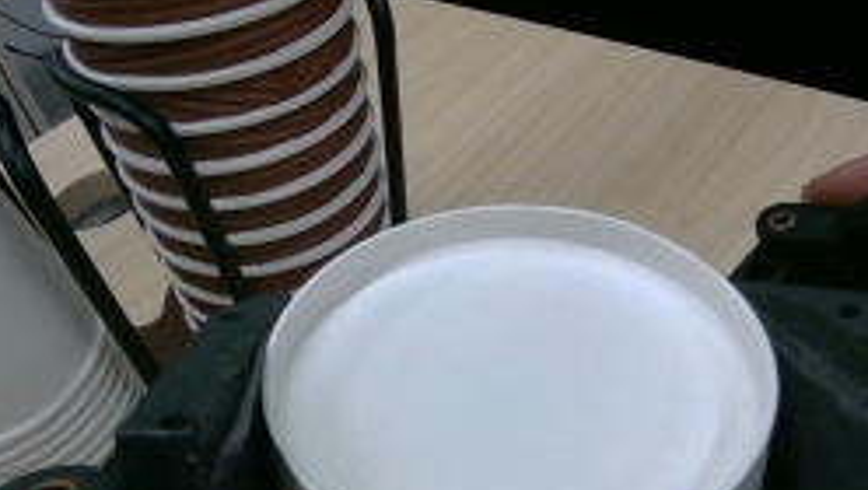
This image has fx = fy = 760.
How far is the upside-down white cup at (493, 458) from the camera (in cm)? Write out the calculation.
Real span ≈ 4.7 cm
Edges: (281, 458), (764, 458)
Span in pixels = 764 - 281 = 483 px
Depth = focal length × real span / span in pixels = 760 × 4.7 / 483 = 7.4 cm
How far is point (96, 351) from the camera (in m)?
0.23
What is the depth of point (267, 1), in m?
0.20
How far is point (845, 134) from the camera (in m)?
0.36
